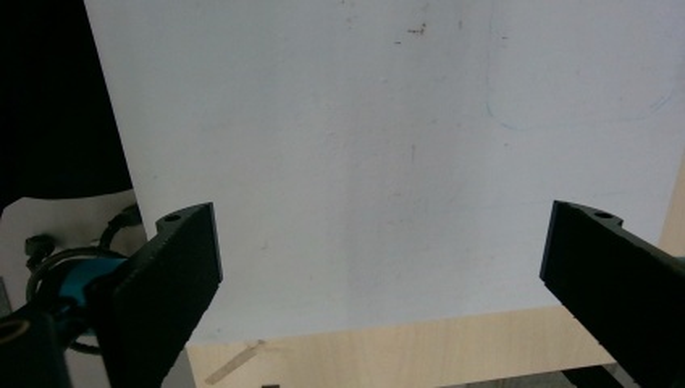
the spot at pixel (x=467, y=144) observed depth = 0.313m
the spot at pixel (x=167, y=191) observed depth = 0.299m
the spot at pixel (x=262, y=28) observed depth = 0.264m
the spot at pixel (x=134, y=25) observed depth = 0.254m
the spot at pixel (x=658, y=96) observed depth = 0.316m
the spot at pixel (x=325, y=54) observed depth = 0.275m
